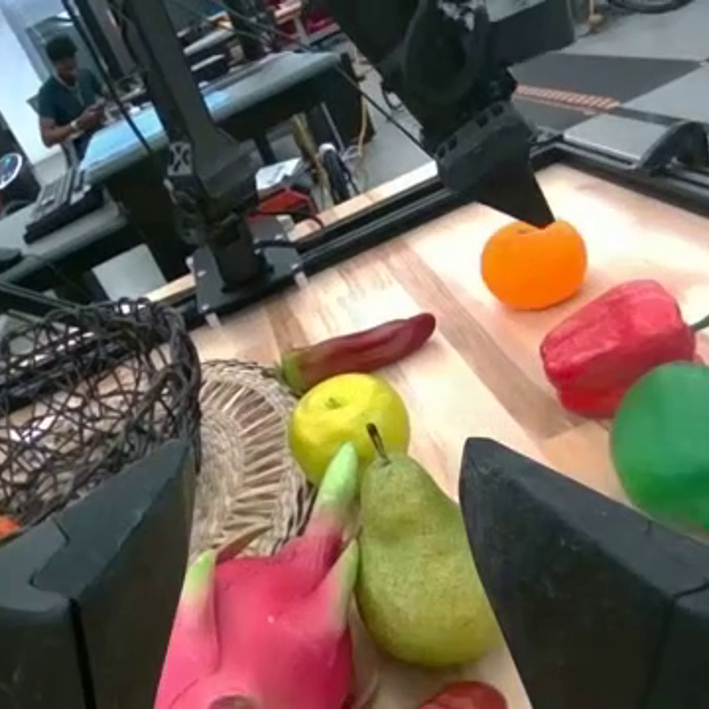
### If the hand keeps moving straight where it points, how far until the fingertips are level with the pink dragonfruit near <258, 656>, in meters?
Something like 0.106 meters.

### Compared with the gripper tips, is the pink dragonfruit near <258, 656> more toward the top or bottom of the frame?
The pink dragonfruit near <258, 656> is nearer the bottom of the frame than the gripper tips.

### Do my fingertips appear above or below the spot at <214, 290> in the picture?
The fingertips appear below the spot at <214, 290> in the picture.

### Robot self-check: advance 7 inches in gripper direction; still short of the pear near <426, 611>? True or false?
false

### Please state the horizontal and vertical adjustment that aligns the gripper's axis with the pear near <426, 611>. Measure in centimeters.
To center the pear near <426, 611> on the tool axis, the gripper moves 5.5 centimeters right and 13.8 centimeters down.

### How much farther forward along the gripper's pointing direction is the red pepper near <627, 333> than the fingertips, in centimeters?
Estimated 24.1 centimeters.

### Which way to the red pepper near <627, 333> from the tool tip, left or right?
I'm going with right.

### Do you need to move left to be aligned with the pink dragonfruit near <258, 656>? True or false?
true

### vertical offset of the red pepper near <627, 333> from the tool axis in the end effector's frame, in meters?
The up/down offset of the red pepper near <627, 333> from the tool axis, in gripper coordinates, is 0.053 meters down.

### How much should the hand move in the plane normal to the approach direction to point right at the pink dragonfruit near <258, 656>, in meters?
Move the gripper 0.015 meters left and 0.145 meters down.

